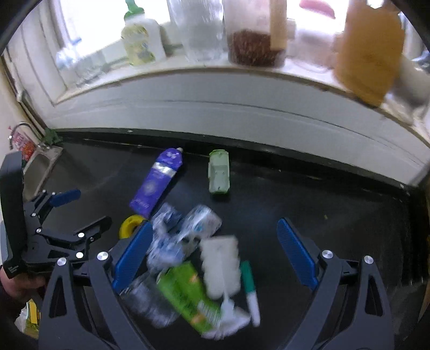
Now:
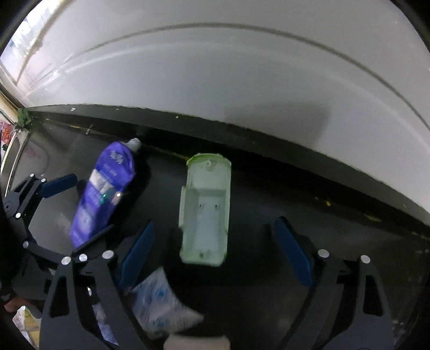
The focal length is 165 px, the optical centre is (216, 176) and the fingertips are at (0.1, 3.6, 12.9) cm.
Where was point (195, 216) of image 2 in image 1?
[214, 176]
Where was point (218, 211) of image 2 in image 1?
[224, 175]
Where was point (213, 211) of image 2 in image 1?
[221, 175]
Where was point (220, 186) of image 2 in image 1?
[224, 163]
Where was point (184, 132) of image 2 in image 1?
[209, 141]
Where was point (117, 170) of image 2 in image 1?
[172, 161]
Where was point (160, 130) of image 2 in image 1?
[196, 142]
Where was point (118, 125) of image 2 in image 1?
[169, 140]
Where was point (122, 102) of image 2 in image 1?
[173, 128]
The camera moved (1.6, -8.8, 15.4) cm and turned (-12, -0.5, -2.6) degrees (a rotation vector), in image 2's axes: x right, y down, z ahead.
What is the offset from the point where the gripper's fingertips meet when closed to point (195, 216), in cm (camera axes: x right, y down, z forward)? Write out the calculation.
Same point in image 1: (214, 176)
Lens distortion: small
With the camera's turn undone = (214, 176) rotated by (12, 0.5, 2.6) degrees = (216, 141)
Shift in y = 141 − 216 = -75 px
Pixels from centre = 141 − 176 = -35 px
Depth = (focal length × move down − pixels from centre × move ahead) ÷ shift = (165 × (-8.8) − (-35) × 15.4) ÷ (-75) = (-1452 − (-539)) ÷ (-75) = -913 ÷ (-75) = 12.2 cm
Right of the camera = (x − centre x) × depth ÷ focal length = (195 − 216) × 12.2 ÷ 165 = -1.6 cm
Down from the camera = (y − centre y) × depth ÷ focal length = (216 − 176) × 12.2 ÷ 165 = 3.0 cm
Offset = (right, down, depth) − fingertips = (-1.6, 3.0, 12.2) − (0.1, 3.6, 12.9) = (-1.7, -0.6, -0.7) cm
Between the fingers? yes
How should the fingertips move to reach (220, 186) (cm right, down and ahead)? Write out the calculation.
Same point in image 1: (224, 163)
Lens distortion: small
With the camera's turn undone = (224, 163) rotated by (12, 0.5, 2.6) degrees = (227, 128)
Shift in y = 128 − 186 = -58 px
Pixels from centre = 128 − 176 = -48 px
Depth = (focal length × move down − pixels from centre × move ahead) ÷ shift = (165 × (-8.8) − (-48) × 15.4) ÷ (-58) = (-1452 − (-739.2)) ÷ (-58) = -712.8 ÷ (-58) = 12.3 cm
Right of the camera = (x − centre x) × depth ÷ focal length = (220 − 216) × 12.3 ÷ 165 = 0.3 cm
Down from the camera = (y − centre y) × depth ÷ focal length = (186 − 176) × 12.3 ÷ 165 = 0.7 cm
Offset = (right, down, depth) − fingertips = (0.3, 0.7, 12.3) − (0.1, 3.6, 12.9) = (0.2, -2.9, -0.6) cm
Between the fingers? no
